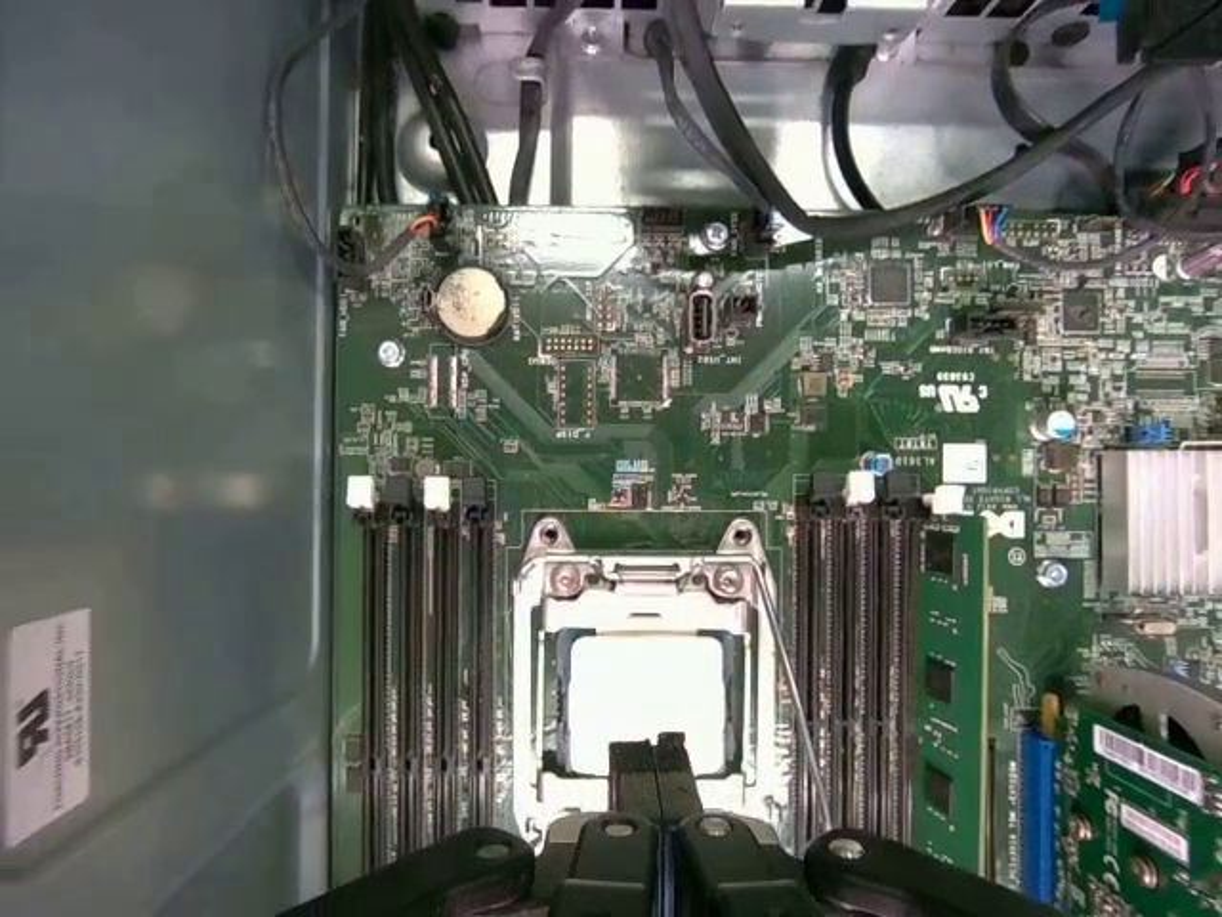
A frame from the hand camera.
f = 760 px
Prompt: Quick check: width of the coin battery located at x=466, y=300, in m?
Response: It measures about 0.020 m.

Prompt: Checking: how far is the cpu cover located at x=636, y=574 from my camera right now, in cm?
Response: About 21.4 cm from the camera.

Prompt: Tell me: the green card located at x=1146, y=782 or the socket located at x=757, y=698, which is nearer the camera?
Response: The green card.

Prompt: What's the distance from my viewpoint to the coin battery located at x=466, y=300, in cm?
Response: I'd estimate 21.5 cm.

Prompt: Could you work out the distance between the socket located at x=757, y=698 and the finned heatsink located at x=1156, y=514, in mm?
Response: Close to 125 mm.

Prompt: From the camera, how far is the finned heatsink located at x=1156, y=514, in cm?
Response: About 21.4 cm.

